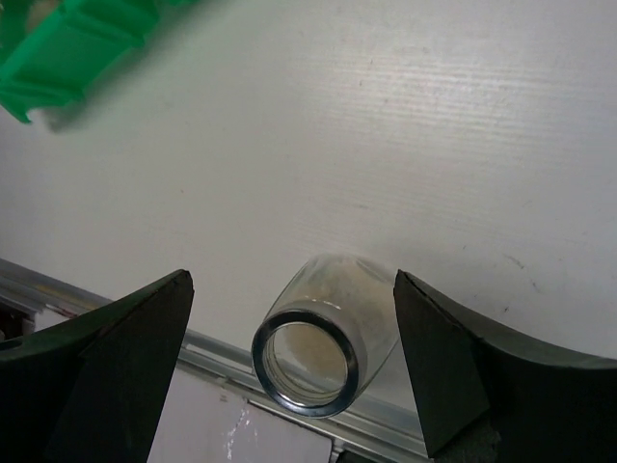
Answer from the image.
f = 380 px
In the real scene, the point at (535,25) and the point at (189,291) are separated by 26.7 centimeters, point to point.
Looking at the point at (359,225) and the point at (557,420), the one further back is the point at (359,225).
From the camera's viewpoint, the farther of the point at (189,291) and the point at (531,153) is the point at (531,153).
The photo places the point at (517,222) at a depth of 26.2 centimeters.
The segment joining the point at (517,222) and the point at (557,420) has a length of 23.6 centimeters.
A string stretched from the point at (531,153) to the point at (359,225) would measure 13.0 centimeters.
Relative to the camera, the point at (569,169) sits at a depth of 24.7 centimeters.
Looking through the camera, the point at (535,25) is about 24.2 centimeters away.
